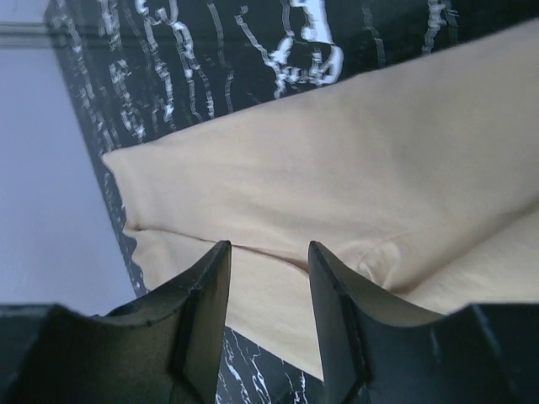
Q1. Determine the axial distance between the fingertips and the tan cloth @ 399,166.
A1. Looks like 4.6 cm.

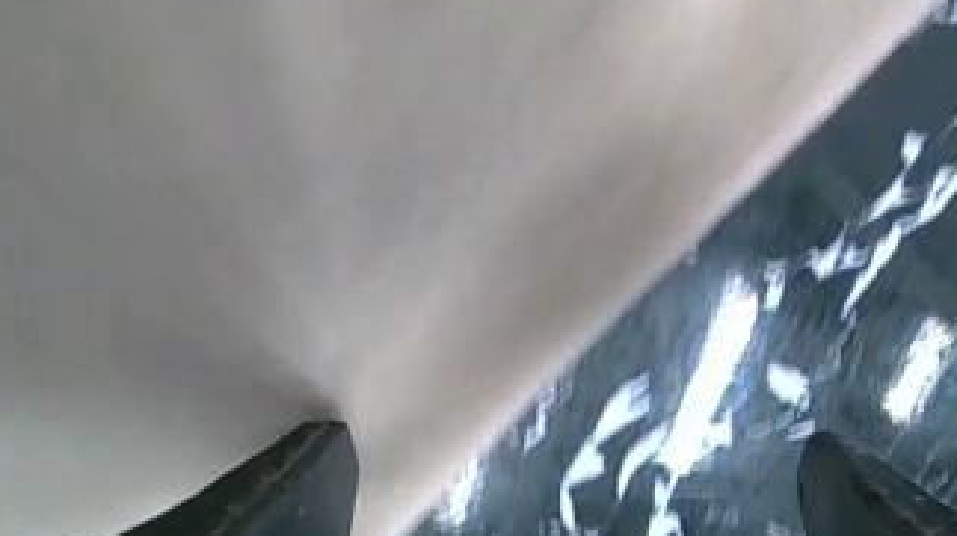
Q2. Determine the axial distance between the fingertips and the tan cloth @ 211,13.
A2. Looks like 0.8 cm.

